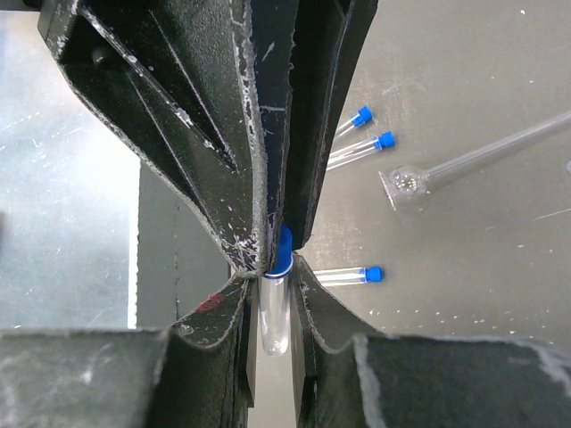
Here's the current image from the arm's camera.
> How far away from the viewer does the spot at pixel (x=111, y=317) sit, in cm? Reply in plain English.
Roughly 38.9 cm.
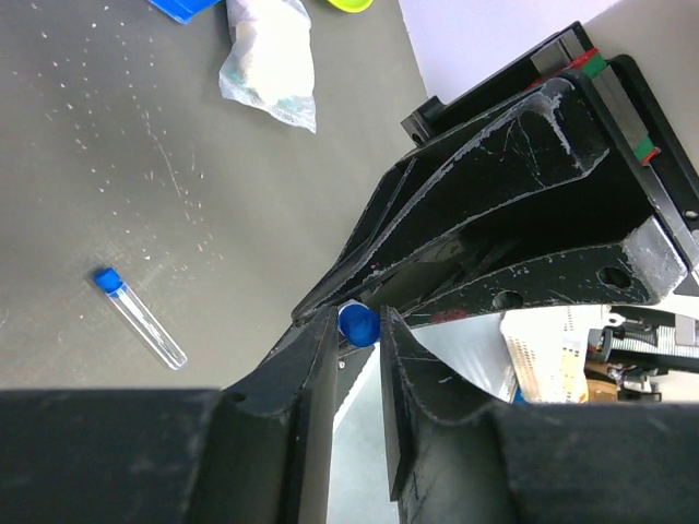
> How far away from the viewer does the spot at pixel (x=79, y=180) sit, in cm? Reply in plain English.
Roughly 25.7 cm.
